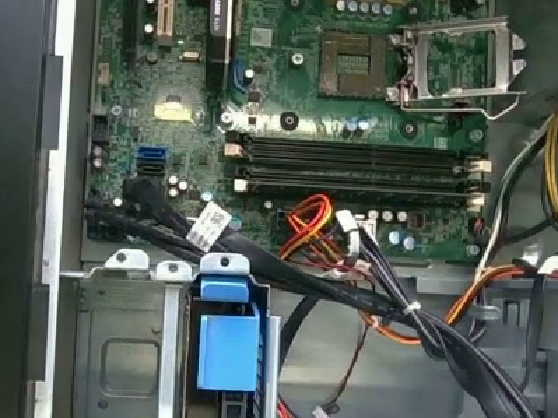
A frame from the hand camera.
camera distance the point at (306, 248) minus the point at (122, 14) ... -5 cm.
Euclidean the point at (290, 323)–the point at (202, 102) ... 14 cm.
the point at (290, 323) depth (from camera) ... 31 cm.
